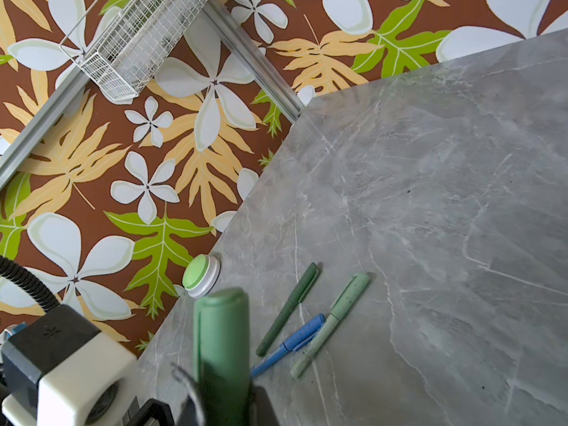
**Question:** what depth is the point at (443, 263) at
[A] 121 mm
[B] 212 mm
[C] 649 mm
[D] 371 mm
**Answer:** [D] 371 mm

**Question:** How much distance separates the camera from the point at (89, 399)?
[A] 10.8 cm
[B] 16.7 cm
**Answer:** [A] 10.8 cm

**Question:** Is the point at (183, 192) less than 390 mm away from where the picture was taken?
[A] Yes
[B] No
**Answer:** [B] No

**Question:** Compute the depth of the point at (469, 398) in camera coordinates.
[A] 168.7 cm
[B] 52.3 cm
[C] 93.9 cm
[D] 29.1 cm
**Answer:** [D] 29.1 cm

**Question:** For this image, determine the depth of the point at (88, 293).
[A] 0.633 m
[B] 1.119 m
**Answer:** [A] 0.633 m

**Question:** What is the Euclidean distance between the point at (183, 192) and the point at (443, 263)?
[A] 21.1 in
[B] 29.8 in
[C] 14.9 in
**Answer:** [A] 21.1 in

